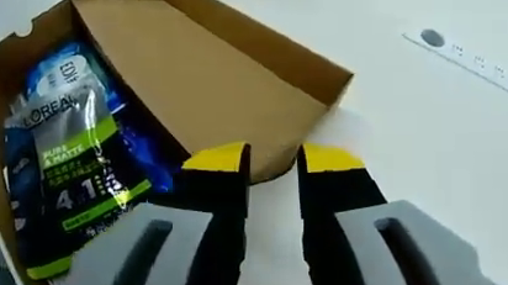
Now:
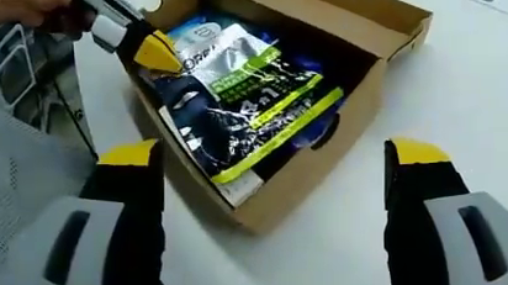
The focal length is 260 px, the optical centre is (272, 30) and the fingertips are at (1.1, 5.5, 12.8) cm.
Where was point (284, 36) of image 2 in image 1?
[133, 99]
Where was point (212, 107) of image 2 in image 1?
[36, 186]
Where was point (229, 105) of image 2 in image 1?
[50, 191]
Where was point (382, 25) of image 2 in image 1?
[289, 82]
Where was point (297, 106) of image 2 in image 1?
[109, 220]
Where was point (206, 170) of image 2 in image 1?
[24, 260]
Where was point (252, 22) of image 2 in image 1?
[110, 70]
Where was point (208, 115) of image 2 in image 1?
[32, 195]
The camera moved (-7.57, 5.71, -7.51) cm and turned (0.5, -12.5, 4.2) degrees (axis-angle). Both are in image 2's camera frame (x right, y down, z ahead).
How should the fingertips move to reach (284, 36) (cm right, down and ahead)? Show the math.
Match in image 1: (133, 99)
Lens distortion: too large to triangulate
Depth by eye ≈ 26.8 cm
Right of the camera = (x − centre x) × depth / focal length = (284 − 272) × 26.8 / 260 = 1.2 cm
Down from the camera = (y − centre y) × depth / focal length = (36 − 30) × 26.8 / 260 = 0.6 cm
Offset = (right, down, depth) − fingertips = (1.2, 0.6, 26.8) − (1.1, 5.5, 12.8) = (0.1, -4.9, 14.0) cm
Between the fingers? no
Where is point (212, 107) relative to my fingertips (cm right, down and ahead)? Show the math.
Match in image 1: (36, 186)
Lens distortion: too large to triangulate
Depth by eye ≈ 20.1 cm
Right of the camera ≈ -4.9 cm
Down from the camera ≈ 6.3 cm
Offset = (right, down, depth) − fingertips = (-4.9, 6.3, 20.1) − (1.1, 5.5, 12.8) = (-6.0, 0.8, 7.3) cm
Between the fingers? no
